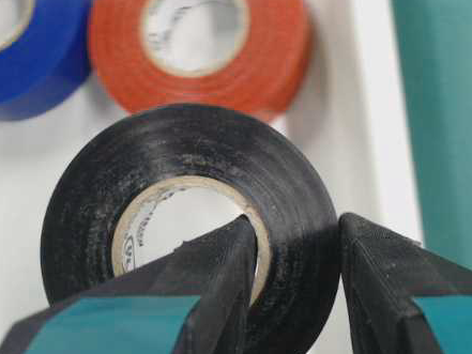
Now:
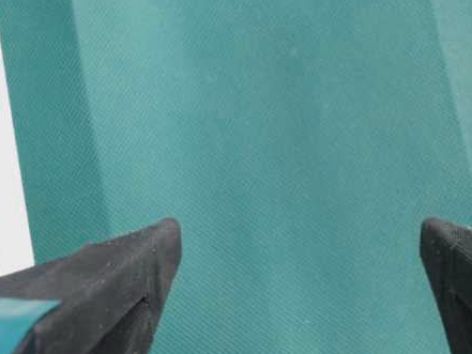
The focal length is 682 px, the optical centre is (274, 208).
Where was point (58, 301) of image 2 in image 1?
on the gripper
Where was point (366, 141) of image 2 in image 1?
out of view
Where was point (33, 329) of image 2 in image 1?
on the gripper
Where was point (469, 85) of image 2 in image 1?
out of view
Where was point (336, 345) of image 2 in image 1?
out of view
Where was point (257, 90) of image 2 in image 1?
out of view
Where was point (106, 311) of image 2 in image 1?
on the gripper
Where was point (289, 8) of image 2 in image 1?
out of view
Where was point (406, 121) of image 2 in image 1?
out of view
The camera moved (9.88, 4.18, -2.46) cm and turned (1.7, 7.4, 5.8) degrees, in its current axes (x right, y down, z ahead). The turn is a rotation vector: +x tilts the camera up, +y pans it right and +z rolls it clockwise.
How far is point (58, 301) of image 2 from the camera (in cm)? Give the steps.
Same point in image 1: it moves with the camera, so can't triangulate
Depth ≈ 10.4 cm
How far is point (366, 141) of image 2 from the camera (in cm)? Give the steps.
Same point in image 1: out of view, so can't triangulate
Depth ≈ 24.0 cm
